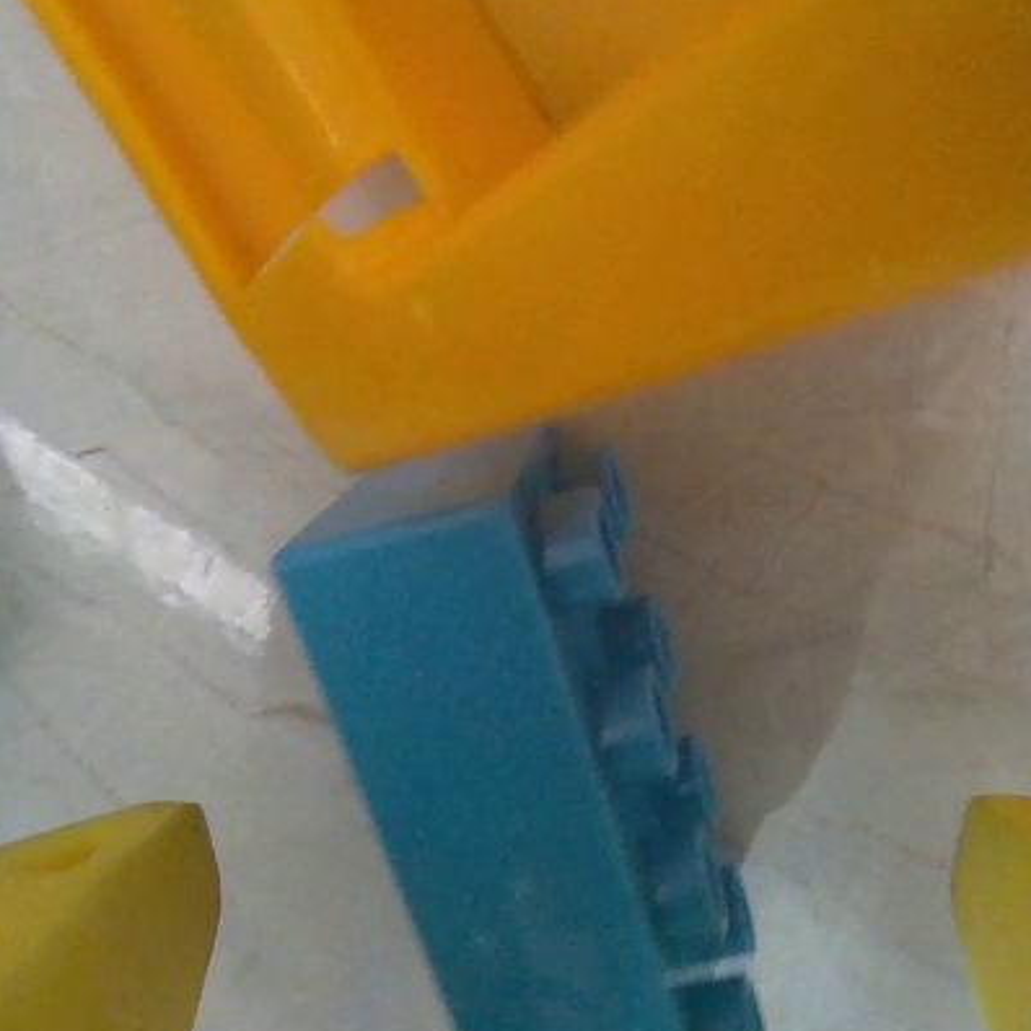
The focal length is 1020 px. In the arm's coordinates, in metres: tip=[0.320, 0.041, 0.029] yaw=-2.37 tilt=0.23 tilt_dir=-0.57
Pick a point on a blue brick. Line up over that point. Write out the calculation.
Blue brick: pixel (472, 731)
Spot straight below the gripper: (581, 856)
Offset right in the picture ~ -0.007 m
Offset up in the picture ~ 0.018 m
Picture right, in the arm's axes = (cos(yaw), sin(yaw)) = (cos(-2.37), sin(-2.37)) = (-0.717, -0.697)
Picture up, in the arm's axes = (-sin(yaw), cos(yaw)) = (0.697, -0.717)
Move = offset right * picture right + offset up * picture up = -0.007 * (-0.717, -0.697) + 0.018 * (0.697, -0.717) = (0.018, -0.008) m
Target = tip + move = (0.320, 0.041) + (0.018, -0.008) = (0.338, 0.033) m
Distance to move = sqrt(0.018**2 + (-0.008)**2) = 0.01970 m
Lined up before the move (within 0.02 m)? 0.01970 < 0.02, so yes
